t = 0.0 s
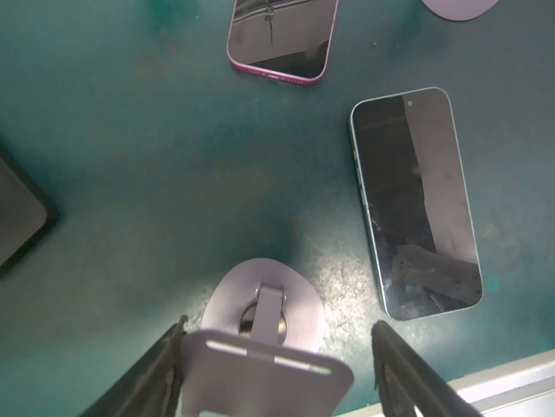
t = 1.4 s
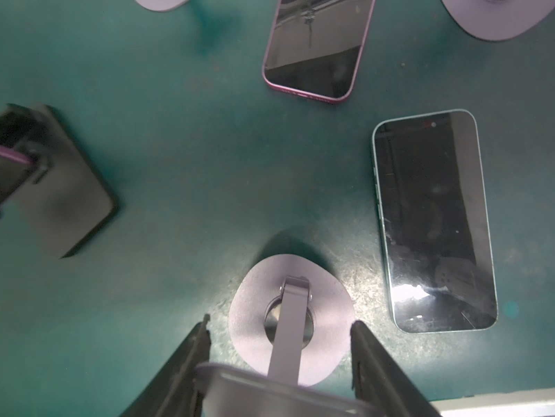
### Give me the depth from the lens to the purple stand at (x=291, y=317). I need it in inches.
From where the picture was taken, the purple stand at (x=291, y=317) is about 5.3 inches away.

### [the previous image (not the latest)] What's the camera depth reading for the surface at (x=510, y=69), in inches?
The camera sees the surface at (x=510, y=69) at a depth of 6.8 inches.

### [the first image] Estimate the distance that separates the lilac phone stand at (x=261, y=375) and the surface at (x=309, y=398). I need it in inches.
The surface at (x=309, y=398) lies at a distance from the lilac phone stand at (x=261, y=375) of about 0.8 inches.

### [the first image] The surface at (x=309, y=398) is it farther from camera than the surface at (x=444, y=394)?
Yes

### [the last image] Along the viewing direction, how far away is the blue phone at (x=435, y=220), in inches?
The blue phone at (x=435, y=220) has a depth from the camera of 6.6 inches.

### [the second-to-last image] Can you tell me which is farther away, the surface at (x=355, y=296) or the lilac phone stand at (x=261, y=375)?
Out of the surface at (x=355, y=296) and the lilac phone stand at (x=261, y=375), the one further from the camera is the surface at (x=355, y=296).

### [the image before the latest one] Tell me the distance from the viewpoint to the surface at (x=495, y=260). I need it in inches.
In camera coordinates, the surface at (x=495, y=260) has a depth of 6.8 inches.

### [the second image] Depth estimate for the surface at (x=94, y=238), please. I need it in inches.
The depth of the surface at (x=94, y=238) is 8.2 inches.

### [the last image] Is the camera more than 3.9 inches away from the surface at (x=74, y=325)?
Yes

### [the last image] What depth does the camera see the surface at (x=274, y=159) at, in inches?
The depth of the surface at (x=274, y=159) is 7.4 inches.

